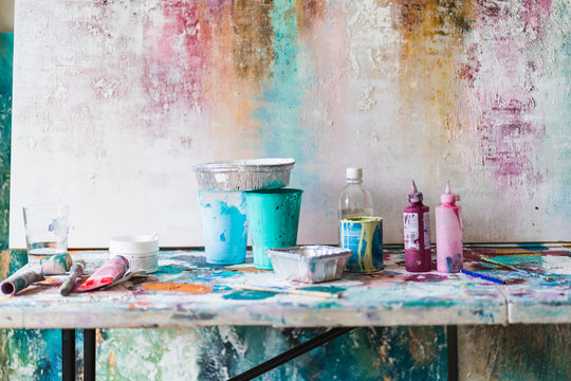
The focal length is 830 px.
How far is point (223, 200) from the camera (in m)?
1.737
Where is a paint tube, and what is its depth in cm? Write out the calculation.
Position in the image: (106, 273)
Opposite edges: (79, 291), (128, 260)
Apparent size = √((128 − 79)² + (291 − 260)²) = 58 px
Actual size ≈ 10.7 cm
Depth = focal length × actual size ÷ apparent size = 830 × 10.7 ÷ 58 = 153.1 cm
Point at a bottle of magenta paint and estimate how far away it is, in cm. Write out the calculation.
Position in the image: (448, 233)
Opposite edges: (448, 181), (449, 272)
Apparent size = √((449 − 448)² + (272 − 181)²) = 91 px
Actual size ≈ 17.7 cm
Depth = focal length × actual size ÷ apparent size = 830 × 17.7 ÷ 91 = 161.4 cm
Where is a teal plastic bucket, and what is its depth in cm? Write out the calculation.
Position in the image: (272, 221)
Opposite edges: (260, 268), (280, 188)
Apparent size = √((280 − 260)² + (268 − 188)²) = 82 px
Actual size ≈ 16.8 cm
Depth = focal length × actual size ÷ apparent size = 830 × 16.8 ÷ 82 = 170.0 cm
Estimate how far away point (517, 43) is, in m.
1.940
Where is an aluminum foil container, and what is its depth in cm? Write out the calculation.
Position in the image: (244, 174)
Opposite edges: (197, 177), (290, 171)
Apparent size = √((290 − 197)² + (177 − 171)²) = 93 px
Actual size ≈ 19.3 cm
Depth = focal length × actual size ÷ apparent size = 830 × 19.3 ÷ 93 = 172.2 cm
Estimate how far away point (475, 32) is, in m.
1.940
